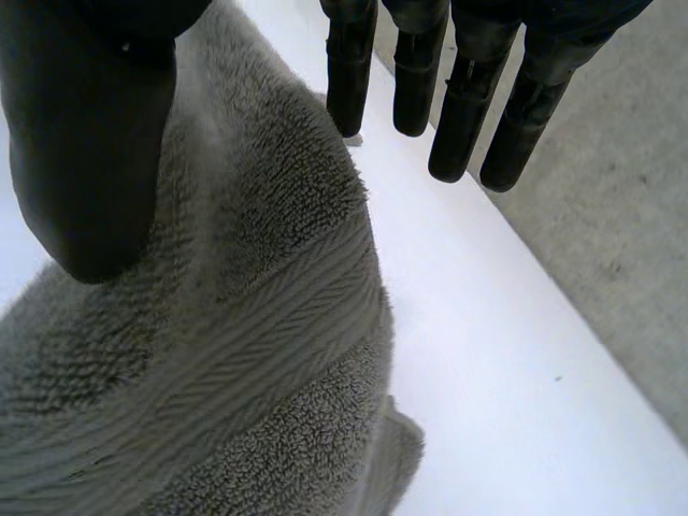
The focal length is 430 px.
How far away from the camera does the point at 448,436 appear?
0.952 ft

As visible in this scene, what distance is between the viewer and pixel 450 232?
0.49 metres

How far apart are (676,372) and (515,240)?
10.01 inches

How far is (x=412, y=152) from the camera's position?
573 mm

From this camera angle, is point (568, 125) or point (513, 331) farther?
point (568, 125)

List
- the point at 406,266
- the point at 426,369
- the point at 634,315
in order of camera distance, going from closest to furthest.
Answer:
the point at 426,369 < the point at 406,266 < the point at 634,315

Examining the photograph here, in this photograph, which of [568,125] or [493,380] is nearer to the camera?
[493,380]

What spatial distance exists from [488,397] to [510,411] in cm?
2.5

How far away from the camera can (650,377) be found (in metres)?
0.55

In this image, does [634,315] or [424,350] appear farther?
[634,315]

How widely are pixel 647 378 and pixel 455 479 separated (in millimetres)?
430

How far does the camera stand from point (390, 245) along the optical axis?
38.9 centimetres

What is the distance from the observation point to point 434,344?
34.2 centimetres

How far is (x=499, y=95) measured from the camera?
63.1 cm

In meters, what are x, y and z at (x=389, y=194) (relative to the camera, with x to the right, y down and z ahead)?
(0.053, -0.064, 0.453)

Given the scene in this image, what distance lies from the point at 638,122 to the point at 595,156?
60 millimetres

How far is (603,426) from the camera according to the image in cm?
43.0

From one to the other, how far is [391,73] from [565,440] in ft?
2.06

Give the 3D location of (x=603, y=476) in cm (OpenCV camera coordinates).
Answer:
(23.3, 19.7, 37.1)

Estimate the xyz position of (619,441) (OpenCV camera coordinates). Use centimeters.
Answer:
(28.8, 19.3, 43.2)

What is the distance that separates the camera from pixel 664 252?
523 millimetres

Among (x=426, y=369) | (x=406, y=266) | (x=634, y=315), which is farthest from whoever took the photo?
(x=634, y=315)

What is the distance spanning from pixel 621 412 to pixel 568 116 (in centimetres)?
38.3
